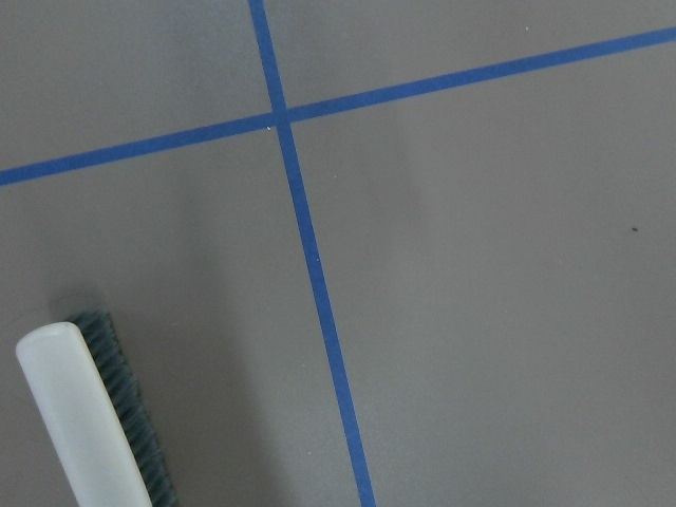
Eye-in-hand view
**Question:** Please determine how far apart the surface at (x=148, y=167) and the surface at (x=632, y=36) are. No need to be exact. Write numbers in words.
**Answer:** Thirty-six centimetres.

**Question:** distance camera the surface at (x=211, y=117)
No need to be exact. Write numbers in words.
**Answer:** Thirty-four centimetres.

**Question:** What is the distance between the camera and the surface at (x=571, y=242)? No need to be exact. Write numbers in words.
**Answer:** Thirty-five centimetres.

